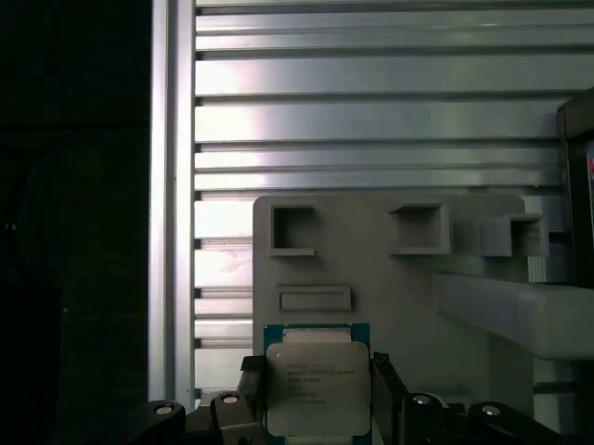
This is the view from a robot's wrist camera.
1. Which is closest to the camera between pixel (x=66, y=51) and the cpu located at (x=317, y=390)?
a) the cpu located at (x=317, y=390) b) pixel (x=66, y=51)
a) the cpu located at (x=317, y=390)
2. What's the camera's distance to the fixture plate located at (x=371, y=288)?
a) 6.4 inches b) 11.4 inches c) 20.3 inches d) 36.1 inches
b) 11.4 inches
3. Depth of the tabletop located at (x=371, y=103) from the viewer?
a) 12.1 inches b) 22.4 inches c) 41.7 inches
a) 12.1 inches
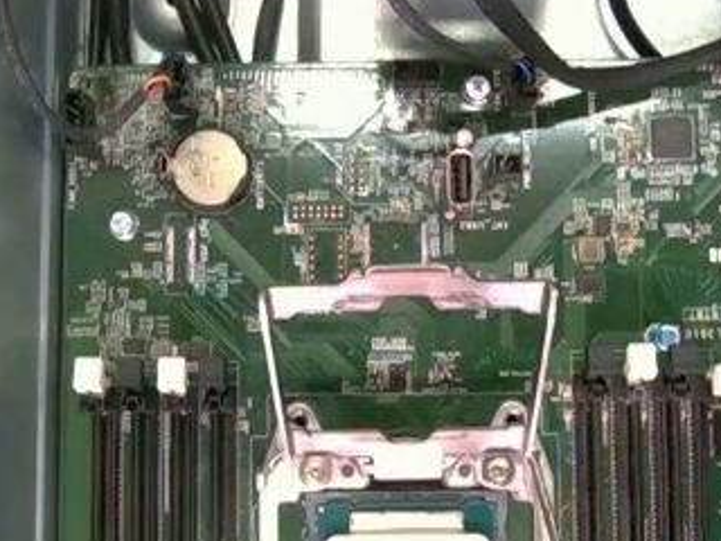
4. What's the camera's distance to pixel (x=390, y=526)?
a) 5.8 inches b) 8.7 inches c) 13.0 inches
b) 8.7 inches
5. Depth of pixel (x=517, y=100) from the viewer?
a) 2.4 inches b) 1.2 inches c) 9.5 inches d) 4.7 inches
c) 9.5 inches
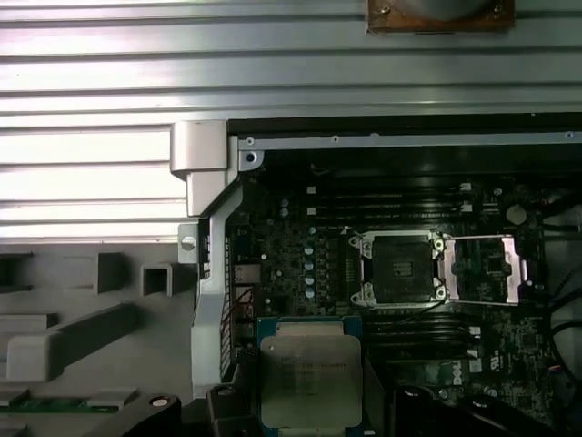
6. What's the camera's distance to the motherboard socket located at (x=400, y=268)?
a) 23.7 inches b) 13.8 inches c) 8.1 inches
b) 13.8 inches
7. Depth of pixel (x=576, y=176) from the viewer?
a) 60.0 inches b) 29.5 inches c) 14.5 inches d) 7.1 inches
c) 14.5 inches
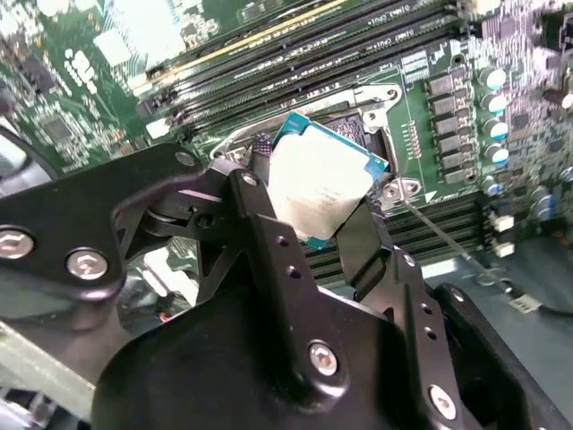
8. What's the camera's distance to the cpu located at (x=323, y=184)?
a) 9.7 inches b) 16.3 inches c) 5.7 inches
c) 5.7 inches
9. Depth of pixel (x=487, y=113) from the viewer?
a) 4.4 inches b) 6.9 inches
b) 6.9 inches
